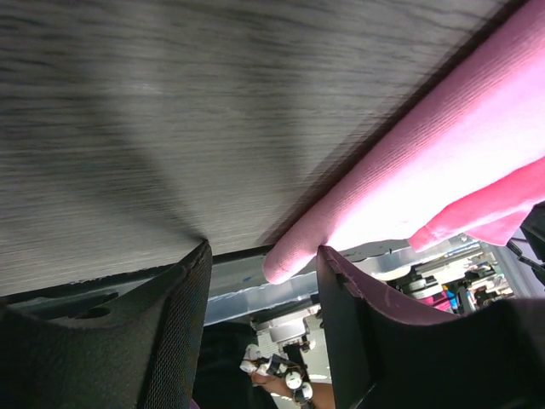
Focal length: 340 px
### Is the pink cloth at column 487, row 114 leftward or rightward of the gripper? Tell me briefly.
Right, no doubt.

